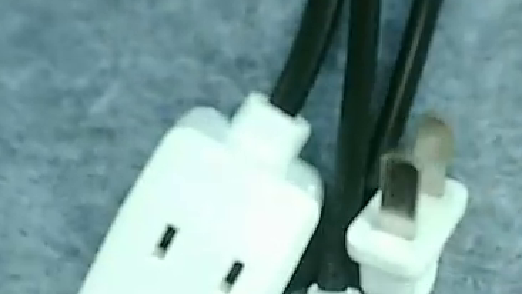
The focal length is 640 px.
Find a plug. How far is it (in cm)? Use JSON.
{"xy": [204, 243], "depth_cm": 10.8}
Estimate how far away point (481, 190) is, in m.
0.12
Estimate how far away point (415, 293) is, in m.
0.11
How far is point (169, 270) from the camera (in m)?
0.11
